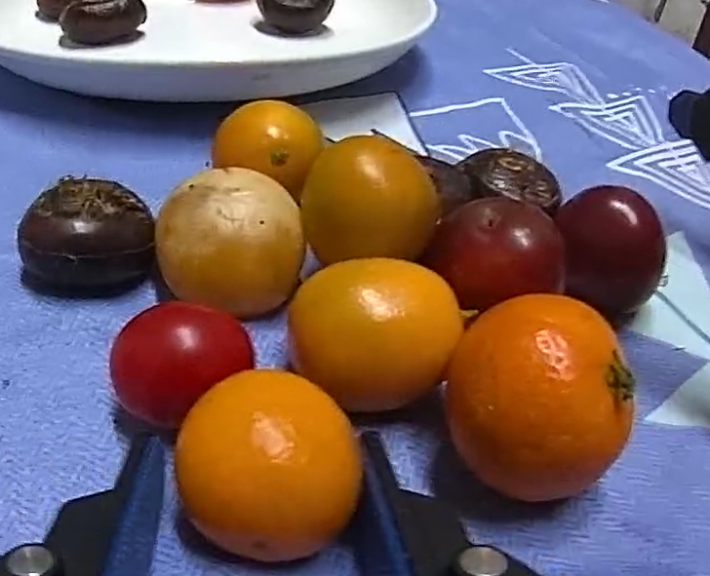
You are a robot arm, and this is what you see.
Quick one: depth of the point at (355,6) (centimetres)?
~34.5 centimeters
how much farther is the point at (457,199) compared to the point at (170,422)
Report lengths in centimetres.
~6.6 centimeters
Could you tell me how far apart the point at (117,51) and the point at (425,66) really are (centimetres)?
~16.4 centimeters
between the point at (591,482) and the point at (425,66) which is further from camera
The point at (425,66)
